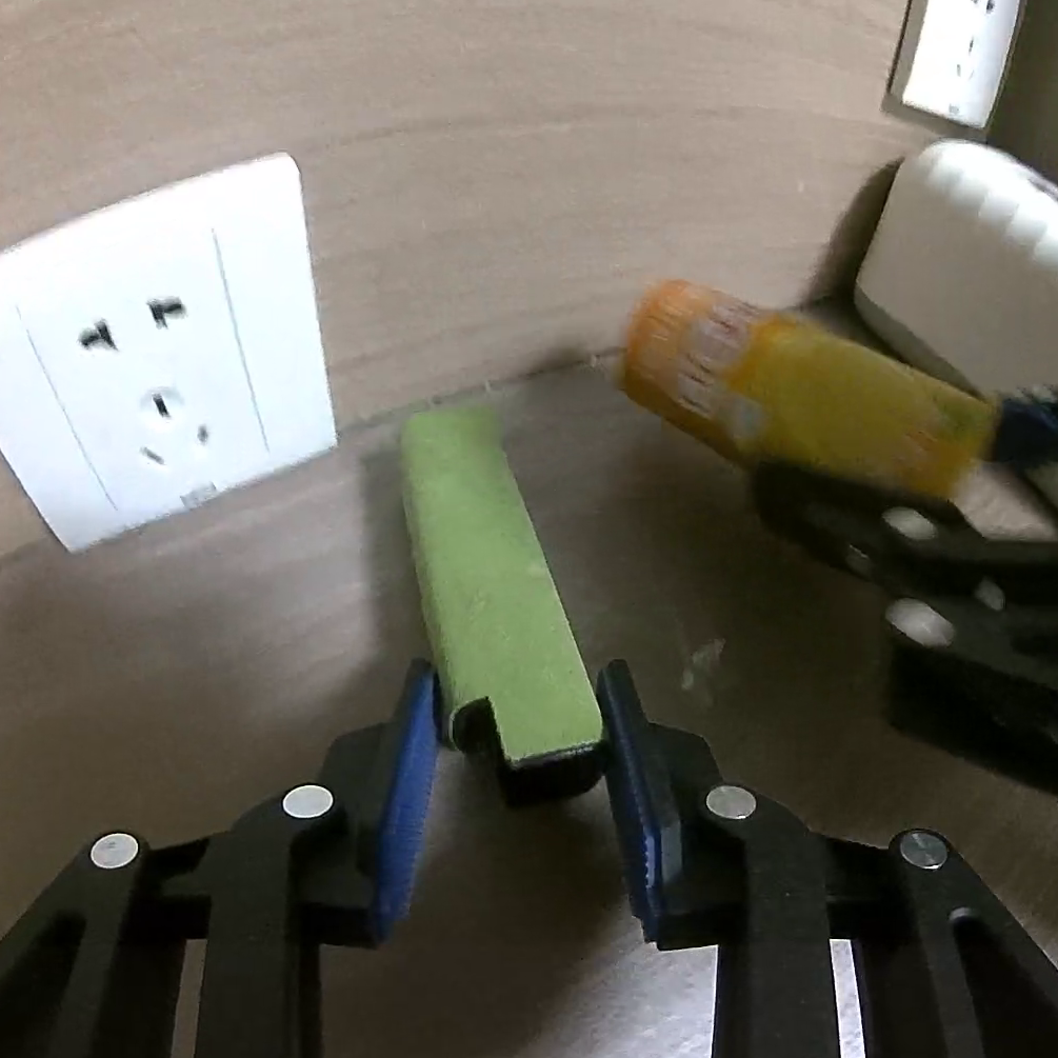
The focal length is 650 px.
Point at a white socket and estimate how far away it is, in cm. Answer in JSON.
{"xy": [136, 352], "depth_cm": 12.2}
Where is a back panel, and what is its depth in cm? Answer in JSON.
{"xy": [405, 88], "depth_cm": 11.6}
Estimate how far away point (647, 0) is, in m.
0.119
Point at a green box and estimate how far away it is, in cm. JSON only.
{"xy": [495, 581], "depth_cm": 12.5}
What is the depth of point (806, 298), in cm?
24.4
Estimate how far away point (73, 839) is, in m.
0.106
